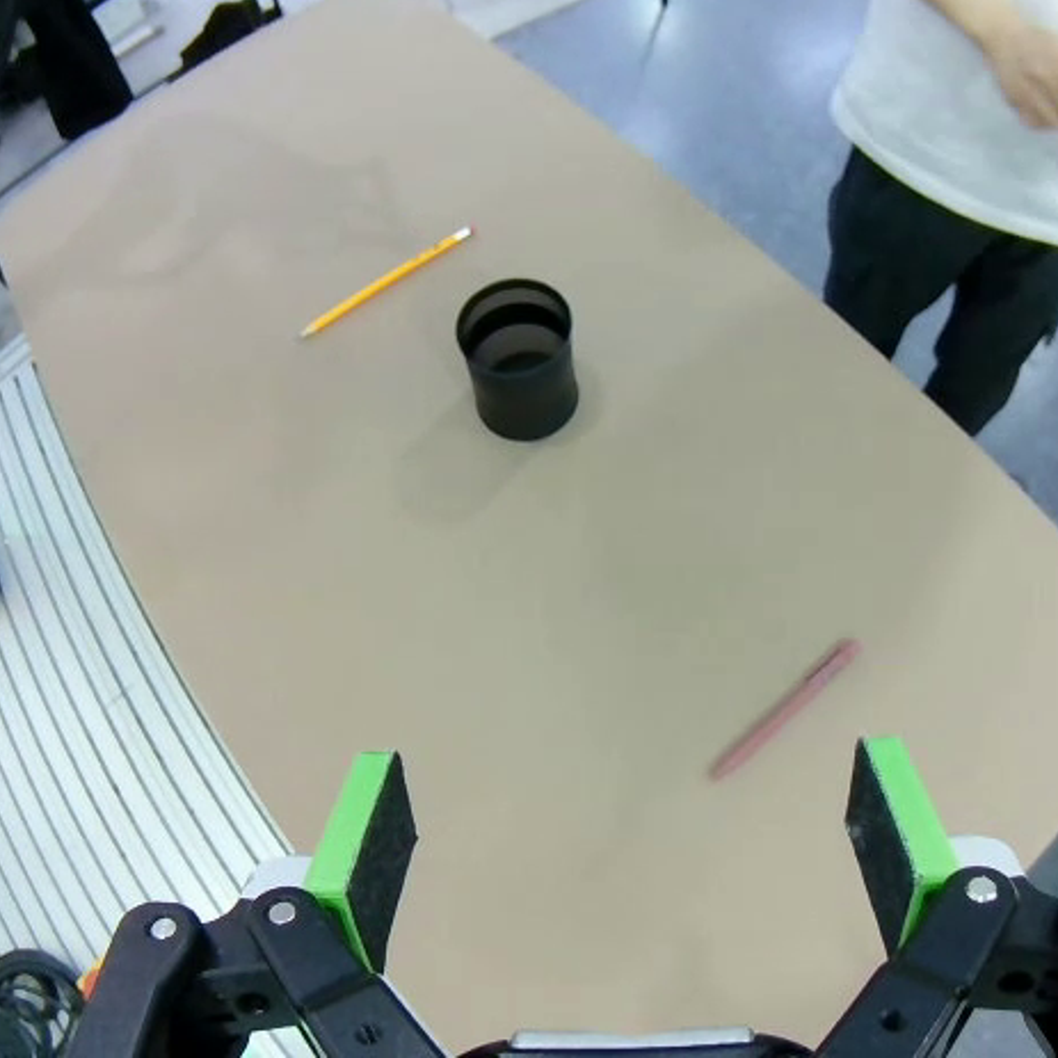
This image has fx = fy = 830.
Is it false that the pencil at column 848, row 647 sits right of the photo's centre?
no
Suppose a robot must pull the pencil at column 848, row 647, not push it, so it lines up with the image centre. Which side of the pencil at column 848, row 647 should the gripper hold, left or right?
left
